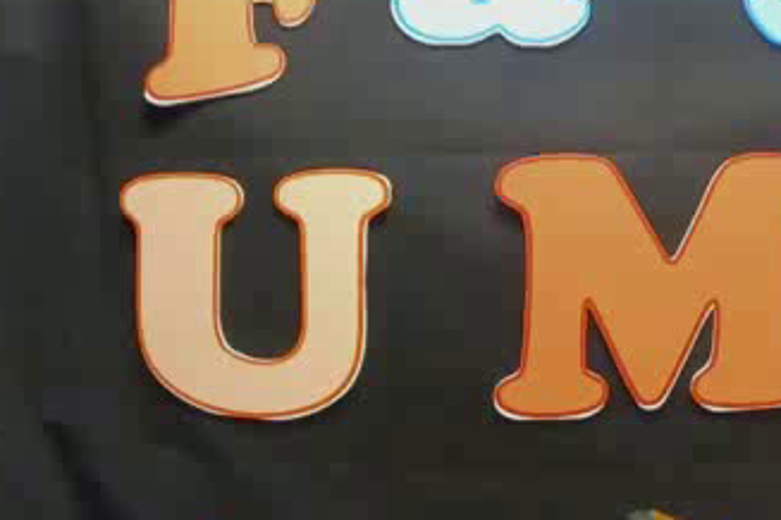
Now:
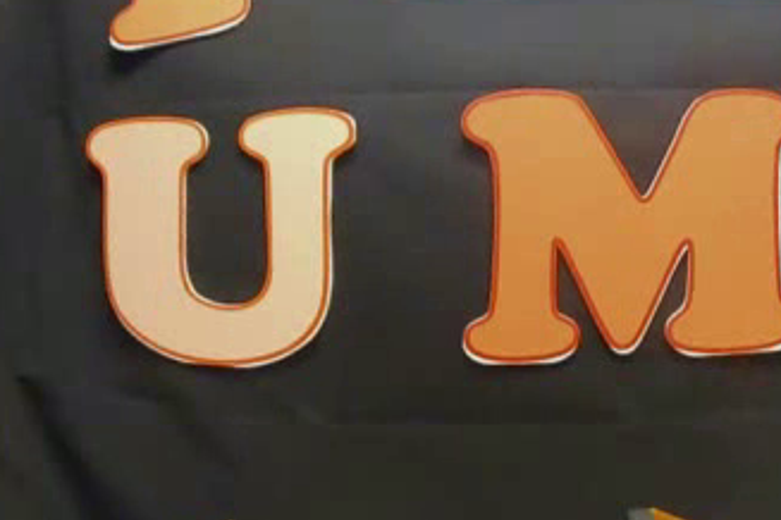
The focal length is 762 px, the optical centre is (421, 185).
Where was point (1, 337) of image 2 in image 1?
[31, 383]
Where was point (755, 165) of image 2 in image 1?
[780, 226]
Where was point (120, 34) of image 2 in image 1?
[155, 89]
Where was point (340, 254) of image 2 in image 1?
[374, 311]
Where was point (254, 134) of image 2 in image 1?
[289, 193]
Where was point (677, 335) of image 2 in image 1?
[702, 391]
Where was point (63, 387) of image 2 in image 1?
[93, 434]
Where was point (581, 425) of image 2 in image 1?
[607, 478]
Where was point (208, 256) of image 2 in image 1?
[242, 311]
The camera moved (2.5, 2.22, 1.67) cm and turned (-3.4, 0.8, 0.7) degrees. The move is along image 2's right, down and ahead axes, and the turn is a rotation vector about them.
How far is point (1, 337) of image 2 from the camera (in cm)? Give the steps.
In image 1: (31, 383)
Lens distortion: too large to triangulate
Depth by eye ≈ 79.8 cm
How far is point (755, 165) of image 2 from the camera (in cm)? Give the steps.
In image 1: (780, 226)
Lens distortion: too large to triangulate
Depth by eye ≈ 72.5 cm
